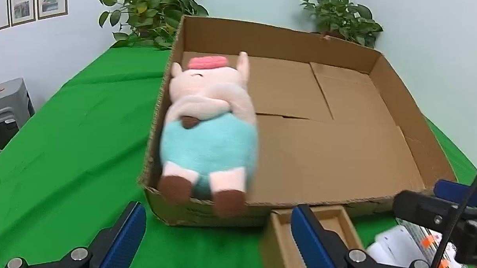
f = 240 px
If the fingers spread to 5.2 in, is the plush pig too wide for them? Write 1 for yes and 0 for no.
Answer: 0
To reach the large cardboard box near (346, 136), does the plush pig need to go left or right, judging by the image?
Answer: right
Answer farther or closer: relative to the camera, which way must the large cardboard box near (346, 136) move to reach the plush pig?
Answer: closer
